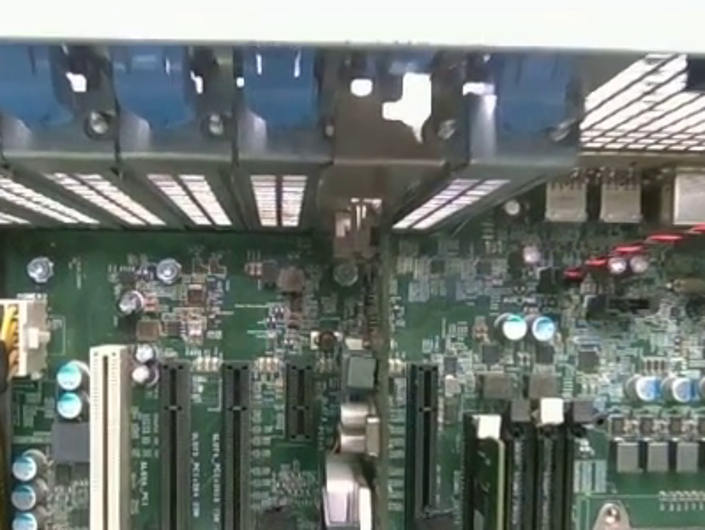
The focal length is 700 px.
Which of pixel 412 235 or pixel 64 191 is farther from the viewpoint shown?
pixel 412 235

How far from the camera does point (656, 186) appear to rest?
0.747ft

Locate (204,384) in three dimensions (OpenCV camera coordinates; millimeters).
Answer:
(-49, 40, 226)

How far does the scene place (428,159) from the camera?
0.13m

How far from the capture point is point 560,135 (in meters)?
0.13

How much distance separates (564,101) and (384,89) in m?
0.03

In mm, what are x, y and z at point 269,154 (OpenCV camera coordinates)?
(-15, -19, 125)

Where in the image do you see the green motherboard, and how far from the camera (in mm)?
[281,324], 230 mm

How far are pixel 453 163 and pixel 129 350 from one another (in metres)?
0.14

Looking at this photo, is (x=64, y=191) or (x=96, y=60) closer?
(x=96, y=60)

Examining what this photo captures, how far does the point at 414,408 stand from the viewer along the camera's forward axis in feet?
0.74

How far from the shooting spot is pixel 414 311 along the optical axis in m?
0.23

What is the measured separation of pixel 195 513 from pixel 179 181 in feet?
0.42

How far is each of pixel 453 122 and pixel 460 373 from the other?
0.12 meters

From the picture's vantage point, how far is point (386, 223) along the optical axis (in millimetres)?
208

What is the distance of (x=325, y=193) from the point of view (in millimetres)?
160

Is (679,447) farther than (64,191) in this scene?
Yes

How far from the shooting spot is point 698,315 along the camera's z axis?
0.799ft
